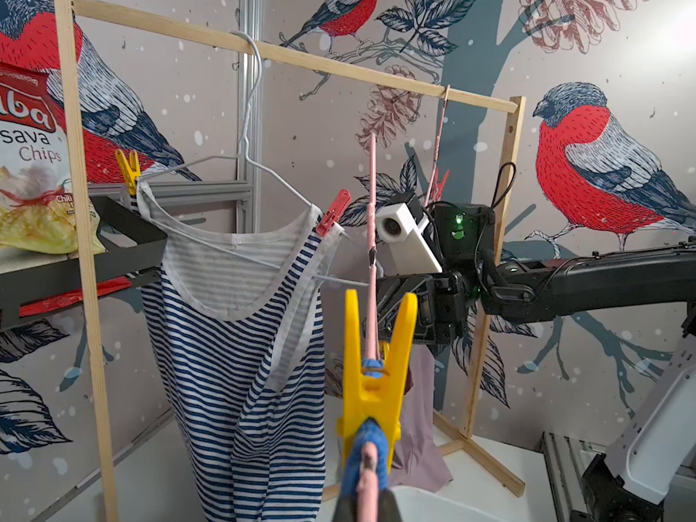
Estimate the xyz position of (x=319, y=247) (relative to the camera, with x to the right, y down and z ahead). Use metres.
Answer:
(-0.031, -0.013, 0.457)

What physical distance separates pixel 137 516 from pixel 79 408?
0.668ft

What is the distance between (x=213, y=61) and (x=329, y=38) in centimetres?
23.4

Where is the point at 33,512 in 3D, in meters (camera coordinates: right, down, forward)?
(-0.455, 0.341, 0.580)

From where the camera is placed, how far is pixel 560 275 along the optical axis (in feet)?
1.479

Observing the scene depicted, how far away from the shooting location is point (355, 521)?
78mm

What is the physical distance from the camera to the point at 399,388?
0.352 feet

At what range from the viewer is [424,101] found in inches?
32.01

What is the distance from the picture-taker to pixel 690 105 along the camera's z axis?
0.681m

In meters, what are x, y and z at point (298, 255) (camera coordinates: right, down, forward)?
(-0.055, -0.005, 0.459)

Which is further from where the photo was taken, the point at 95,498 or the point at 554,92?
the point at 554,92

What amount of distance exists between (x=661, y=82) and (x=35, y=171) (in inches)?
36.02

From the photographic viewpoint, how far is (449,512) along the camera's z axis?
1.840 feet

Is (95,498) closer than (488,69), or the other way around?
(95,498)

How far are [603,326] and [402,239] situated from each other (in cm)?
60.0

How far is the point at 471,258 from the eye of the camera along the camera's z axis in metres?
0.465

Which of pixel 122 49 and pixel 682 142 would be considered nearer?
pixel 122 49

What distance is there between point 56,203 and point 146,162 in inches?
11.54

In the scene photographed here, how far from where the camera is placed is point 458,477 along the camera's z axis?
0.707 m

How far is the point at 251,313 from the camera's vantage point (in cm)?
47.4

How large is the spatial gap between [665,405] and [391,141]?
614mm

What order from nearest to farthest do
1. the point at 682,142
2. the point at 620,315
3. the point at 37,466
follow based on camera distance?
the point at 37,466 → the point at 682,142 → the point at 620,315

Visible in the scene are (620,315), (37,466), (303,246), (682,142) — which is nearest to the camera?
(303,246)
